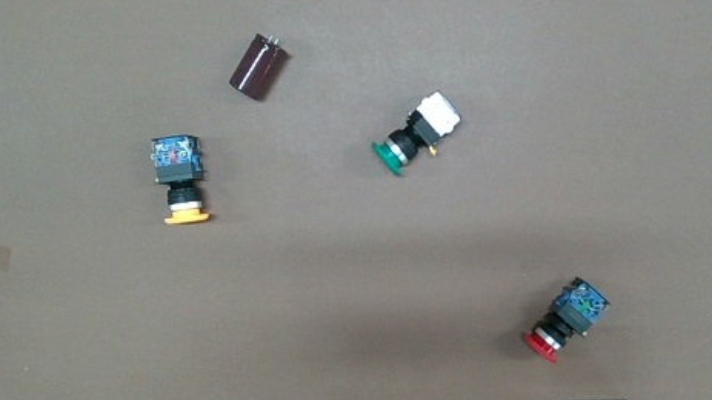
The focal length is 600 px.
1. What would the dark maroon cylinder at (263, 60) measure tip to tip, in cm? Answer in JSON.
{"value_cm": 5}
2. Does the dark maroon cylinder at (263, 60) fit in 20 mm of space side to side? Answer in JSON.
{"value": false}
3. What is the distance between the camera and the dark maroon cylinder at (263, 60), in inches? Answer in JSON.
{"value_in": 20}
